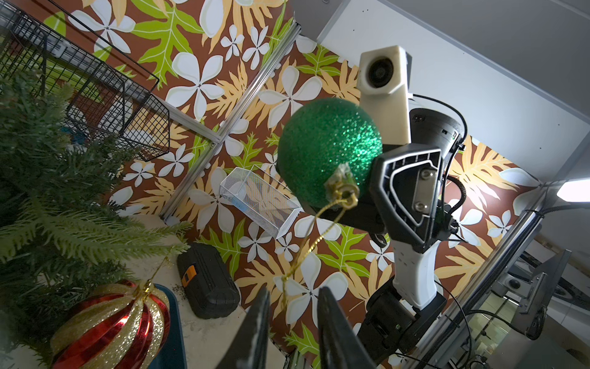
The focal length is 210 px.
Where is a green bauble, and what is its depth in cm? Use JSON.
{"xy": [330, 133], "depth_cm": 9.5}
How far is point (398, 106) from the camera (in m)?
0.173
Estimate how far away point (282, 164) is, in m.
0.110
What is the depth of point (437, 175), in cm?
14.6
